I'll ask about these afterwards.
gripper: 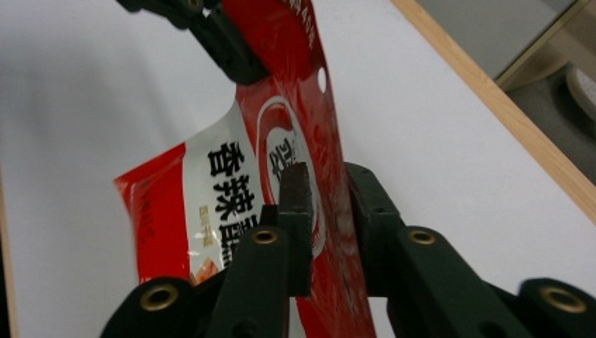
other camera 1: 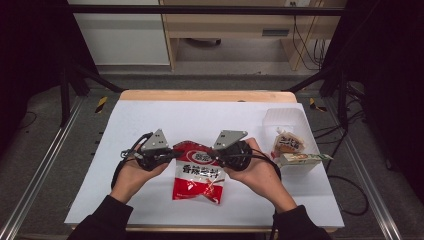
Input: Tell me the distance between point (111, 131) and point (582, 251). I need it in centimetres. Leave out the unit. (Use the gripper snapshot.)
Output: 46.4
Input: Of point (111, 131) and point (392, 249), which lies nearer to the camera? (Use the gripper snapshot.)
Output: point (392, 249)
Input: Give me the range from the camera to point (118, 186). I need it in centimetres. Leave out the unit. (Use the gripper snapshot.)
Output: 23.6
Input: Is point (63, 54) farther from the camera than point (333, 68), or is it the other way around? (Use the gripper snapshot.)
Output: point (333, 68)
